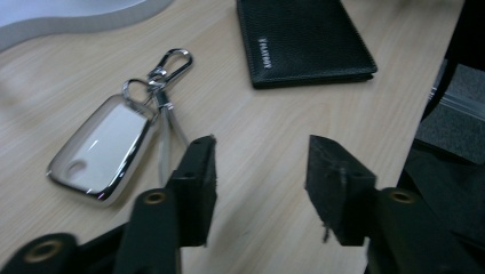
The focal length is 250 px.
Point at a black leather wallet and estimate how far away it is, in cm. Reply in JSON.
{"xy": [305, 48], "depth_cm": 19.7}
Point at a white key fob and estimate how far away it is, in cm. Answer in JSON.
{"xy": [93, 164], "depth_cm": 13.7}
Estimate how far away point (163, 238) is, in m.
0.057
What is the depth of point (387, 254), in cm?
6.0
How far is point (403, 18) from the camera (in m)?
0.253
